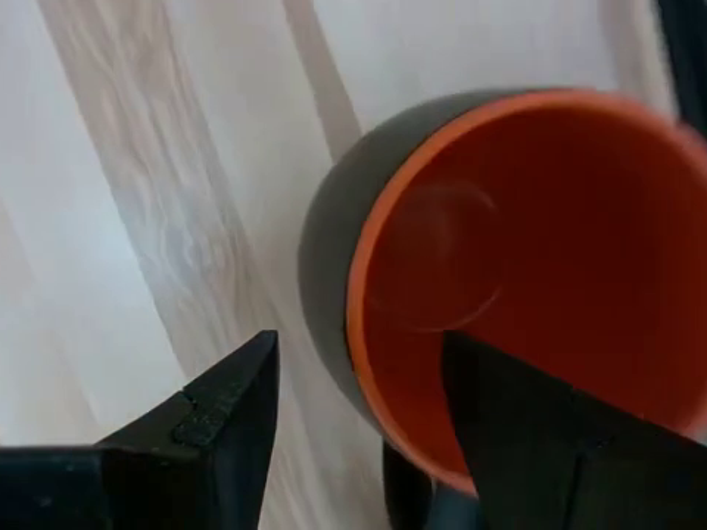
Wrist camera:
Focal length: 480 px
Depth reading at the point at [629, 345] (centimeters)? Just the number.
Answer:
14.7
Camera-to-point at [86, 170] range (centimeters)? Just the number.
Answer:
21.9
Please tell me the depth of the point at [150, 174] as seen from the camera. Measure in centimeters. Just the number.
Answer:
22.3
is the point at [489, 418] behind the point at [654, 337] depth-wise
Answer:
No
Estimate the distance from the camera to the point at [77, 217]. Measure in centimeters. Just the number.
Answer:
21.9
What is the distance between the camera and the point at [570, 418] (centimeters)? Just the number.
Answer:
6.7
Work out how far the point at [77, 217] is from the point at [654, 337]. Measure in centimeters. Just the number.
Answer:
23.6
